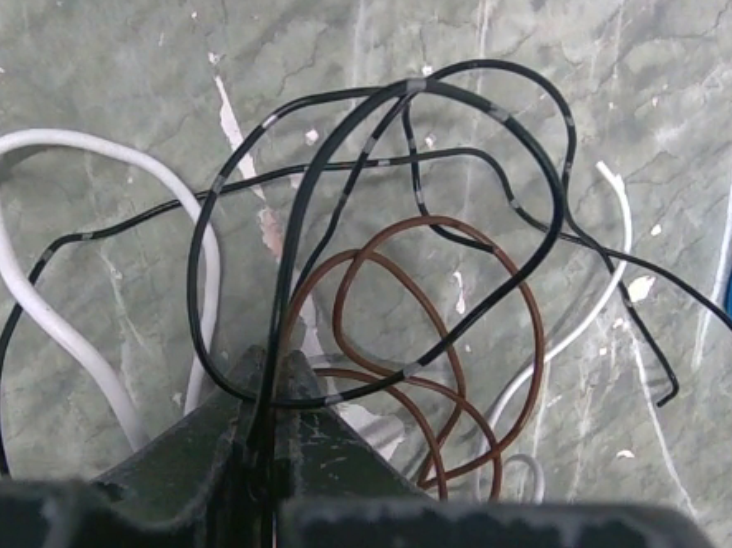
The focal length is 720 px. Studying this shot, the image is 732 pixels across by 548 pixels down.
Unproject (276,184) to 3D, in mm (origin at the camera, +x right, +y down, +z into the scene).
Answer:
(-18, -18, 144)

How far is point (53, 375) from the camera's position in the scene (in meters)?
0.135

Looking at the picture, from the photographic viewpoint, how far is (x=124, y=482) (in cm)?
7.7

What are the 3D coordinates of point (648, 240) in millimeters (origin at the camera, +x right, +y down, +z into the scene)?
(70, -9, 185)

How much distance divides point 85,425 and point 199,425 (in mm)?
54

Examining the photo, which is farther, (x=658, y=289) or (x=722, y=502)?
(x=722, y=502)

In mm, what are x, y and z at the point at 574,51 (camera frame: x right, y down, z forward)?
(46, -50, 165)

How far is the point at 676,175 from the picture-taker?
18.4 centimetres

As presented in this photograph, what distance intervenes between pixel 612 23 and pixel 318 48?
0.233ft

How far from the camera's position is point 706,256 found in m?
0.194

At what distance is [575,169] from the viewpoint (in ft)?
0.564

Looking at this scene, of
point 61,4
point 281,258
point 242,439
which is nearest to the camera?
point 242,439

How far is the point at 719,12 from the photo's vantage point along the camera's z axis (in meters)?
0.178

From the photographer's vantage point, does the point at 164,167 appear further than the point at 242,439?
Yes

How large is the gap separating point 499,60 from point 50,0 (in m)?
0.092

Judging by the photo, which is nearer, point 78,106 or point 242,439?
point 242,439

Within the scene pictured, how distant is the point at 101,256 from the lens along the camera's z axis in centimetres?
13.4

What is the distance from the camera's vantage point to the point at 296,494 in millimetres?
75

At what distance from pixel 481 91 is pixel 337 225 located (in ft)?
0.142

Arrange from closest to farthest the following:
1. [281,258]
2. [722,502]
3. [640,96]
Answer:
[281,258] < [640,96] < [722,502]

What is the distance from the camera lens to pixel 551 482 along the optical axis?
19.1 cm

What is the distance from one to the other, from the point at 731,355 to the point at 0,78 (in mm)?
195

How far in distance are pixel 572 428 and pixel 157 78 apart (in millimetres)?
134
